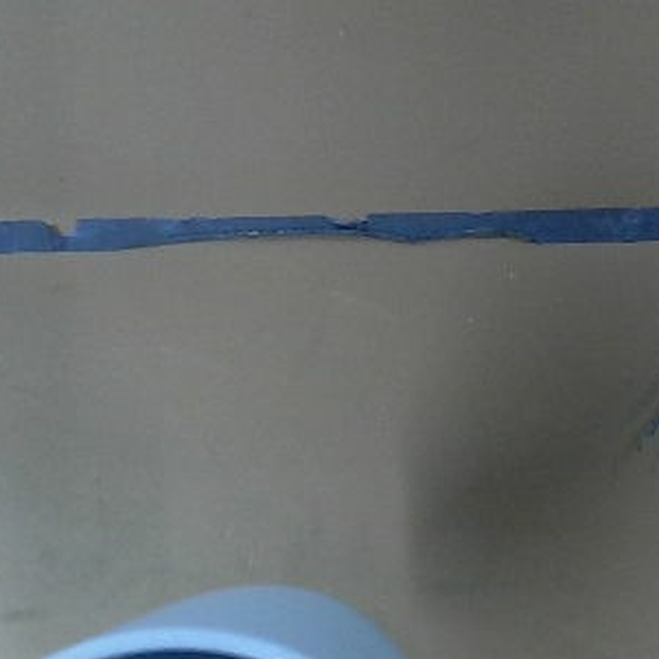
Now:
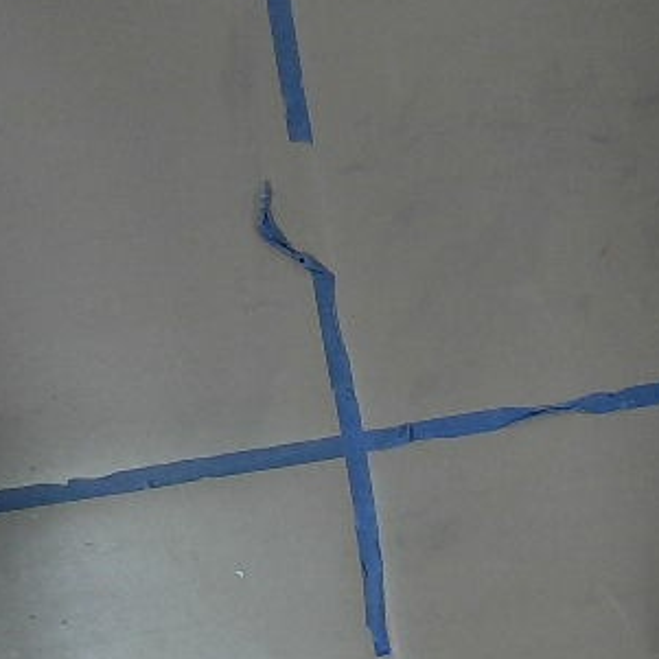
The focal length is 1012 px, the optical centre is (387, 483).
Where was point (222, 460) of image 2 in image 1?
out of view
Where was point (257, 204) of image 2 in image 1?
out of view
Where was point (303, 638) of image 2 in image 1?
out of view
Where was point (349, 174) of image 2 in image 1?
[20, 622]
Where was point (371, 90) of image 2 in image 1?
[62, 520]
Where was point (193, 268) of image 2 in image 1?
out of view
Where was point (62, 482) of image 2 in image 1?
out of view
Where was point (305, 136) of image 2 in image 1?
out of view
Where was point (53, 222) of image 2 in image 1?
out of view
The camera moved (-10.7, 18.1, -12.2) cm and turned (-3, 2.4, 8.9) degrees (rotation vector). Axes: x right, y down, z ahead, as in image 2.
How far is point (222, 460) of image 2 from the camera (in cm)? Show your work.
Same point in image 1: out of view, so can't triangulate
Estimated depth ≈ 46.0 cm
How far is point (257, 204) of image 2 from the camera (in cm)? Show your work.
Same point in image 1: out of view, so can't triangulate
Estimated depth ≈ 44.3 cm
